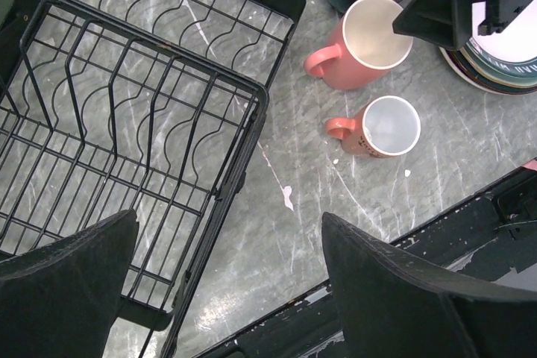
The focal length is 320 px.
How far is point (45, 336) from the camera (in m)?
0.080
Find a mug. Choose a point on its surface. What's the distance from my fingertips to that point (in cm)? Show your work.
Where the fingertips would meet: pixel (227, 219), depth ~ 14.9 cm
Mug: pixel (379, 134), depth ~ 42.1 cm
Forward = object depth - fingertip depth = 42.1 - 14.9 = 27.2 cm
Right of the fingertips ~ 18.8 cm
Down from the fingertips ~ -7.8 cm
Total distance = sqrt(forward**2 + right**2 + down**2) = sqrt(27.2**2 + 18.8**2 + (-7.8)**2) = 34.0 cm
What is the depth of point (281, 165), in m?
0.428
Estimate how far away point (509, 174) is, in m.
0.471
